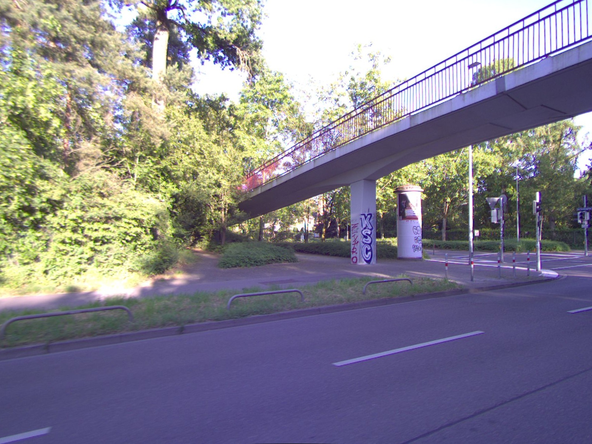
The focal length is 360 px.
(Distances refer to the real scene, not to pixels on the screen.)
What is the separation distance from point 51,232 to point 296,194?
14.8 metres

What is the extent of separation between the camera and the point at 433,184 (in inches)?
1762

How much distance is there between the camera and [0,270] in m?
9.87

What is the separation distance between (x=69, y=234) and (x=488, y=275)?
44.4 feet

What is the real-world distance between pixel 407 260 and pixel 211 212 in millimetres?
13139

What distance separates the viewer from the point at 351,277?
10.9 meters

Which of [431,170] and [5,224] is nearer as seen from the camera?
[5,224]

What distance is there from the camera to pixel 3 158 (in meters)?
8.57

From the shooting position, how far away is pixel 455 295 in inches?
386

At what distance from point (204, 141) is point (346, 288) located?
38.6 feet

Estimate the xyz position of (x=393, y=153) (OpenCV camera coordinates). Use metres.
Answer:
(4.01, -2.71, 15.07)

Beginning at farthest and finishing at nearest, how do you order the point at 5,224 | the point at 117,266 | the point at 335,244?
the point at 335,244 > the point at 117,266 > the point at 5,224

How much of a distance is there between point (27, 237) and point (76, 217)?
57.1 inches

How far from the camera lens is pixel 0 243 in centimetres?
983

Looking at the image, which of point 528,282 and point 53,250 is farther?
point 528,282

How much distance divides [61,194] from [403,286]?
32.7ft

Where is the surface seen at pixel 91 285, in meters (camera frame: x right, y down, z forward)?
(-5.67, 1.70, 10.12)

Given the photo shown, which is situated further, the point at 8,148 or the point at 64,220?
the point at 64,220

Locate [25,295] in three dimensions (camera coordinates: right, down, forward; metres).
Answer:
(-6.57, 1.72, 8.85)

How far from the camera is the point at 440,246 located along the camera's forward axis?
36062mm

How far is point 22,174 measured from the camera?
894 cm

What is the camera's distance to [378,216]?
55.1m

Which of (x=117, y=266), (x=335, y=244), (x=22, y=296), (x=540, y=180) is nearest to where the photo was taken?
(x=22, y=296)
